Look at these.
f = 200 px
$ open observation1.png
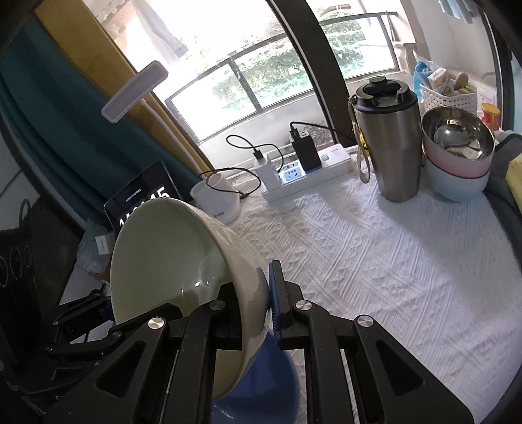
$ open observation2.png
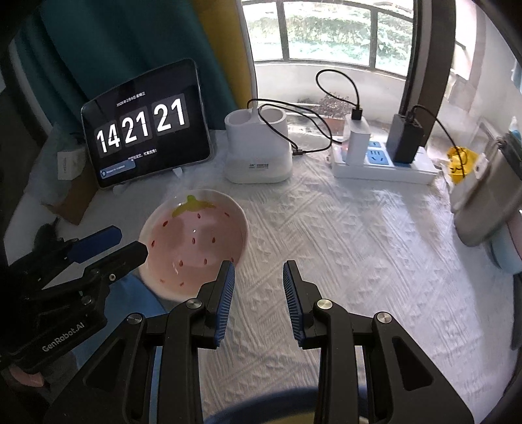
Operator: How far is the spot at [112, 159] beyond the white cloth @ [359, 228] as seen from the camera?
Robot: Roughly 6.2cm.
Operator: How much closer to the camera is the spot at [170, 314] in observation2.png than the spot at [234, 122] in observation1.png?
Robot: 177.5cm.
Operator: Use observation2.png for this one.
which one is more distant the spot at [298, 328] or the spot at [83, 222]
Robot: The spot at [83, 222].
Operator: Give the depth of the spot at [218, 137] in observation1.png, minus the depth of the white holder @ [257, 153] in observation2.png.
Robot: 162.8cm.
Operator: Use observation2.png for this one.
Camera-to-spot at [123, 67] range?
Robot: Roughly 23.1cm.
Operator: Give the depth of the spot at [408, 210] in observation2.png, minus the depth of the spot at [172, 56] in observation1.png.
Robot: -64.6cm.
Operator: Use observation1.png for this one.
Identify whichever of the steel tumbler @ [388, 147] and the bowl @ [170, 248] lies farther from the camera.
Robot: The steel tumbler.
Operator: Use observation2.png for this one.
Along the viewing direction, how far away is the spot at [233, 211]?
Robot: Roughly 20.3cm.
